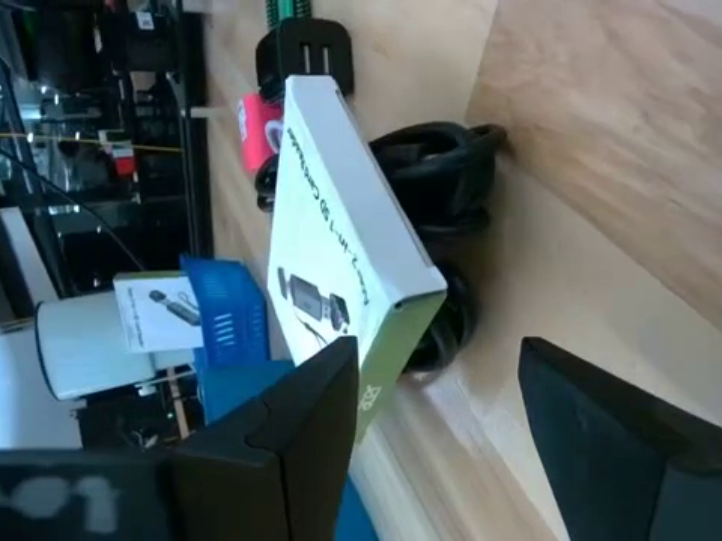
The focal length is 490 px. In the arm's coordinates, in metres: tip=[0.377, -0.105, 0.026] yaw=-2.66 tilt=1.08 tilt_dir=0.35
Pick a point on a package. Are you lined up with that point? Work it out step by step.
Package: at (357, 284)
Spot straight below the gripper: (567, 331)
Error right in the picture: about -0.024 m
Error up in the picture: about 0.014 m
Picture right, in the arm's axes = (cos(yaw), sin(yaw)) = (cos(-2.66), sin(-2.66)) = (-0.886, -0.463)
Picture up, in the arm's axes = (-sin(yaw), cos(yaw)) = (0.463, -0.886)
Move = error right * picture right + error up * picture up = -0.024 * (-0.886, -0.463) + 0.014 * (0.463, -0.886) = (0.028, -0.001) m
Goal = tip + move = (0.377, -0.105) + (0.028, -0.001) = (0.405, -0.106) m
Length of the move = sqrt(0.028^2 + (-0.001)^2) = 0.028 m
Lined up (within 0.02 m)? 0.028 >= 0.02, so no
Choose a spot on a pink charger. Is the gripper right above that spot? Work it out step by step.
Pink charger: at (260, 114)
Spot straight below the gripper: (567, 331)
Error right in the picture: about -0.174 m
Error up in the picture: about 0.067 m
Picture right, in the arm's axes = (cos(yaw), sin(yaw)) = (cos(-2.66), sin(-2.66)) = (-0.886, -0.463)
Picture up, in the arm's axes = (-sin(yaw), cos(yaw)) = (0.463, -0.886)
Move = error right * picture right + error up * picture up = -0.174 * (-0.886, -0.463) + 0.067 * (0.463, -0.886) = (0.185, 0.021) m
Goal = tip + move = (0.377, -0.105) + (0.185, 0.021) = (0.562, -0.084) m
Length of the move = sqrt(0.185^2 + 0.021^2) = 0.186 m
Lined up (within 0.02 m)? 0.186 >= 0.02, so no
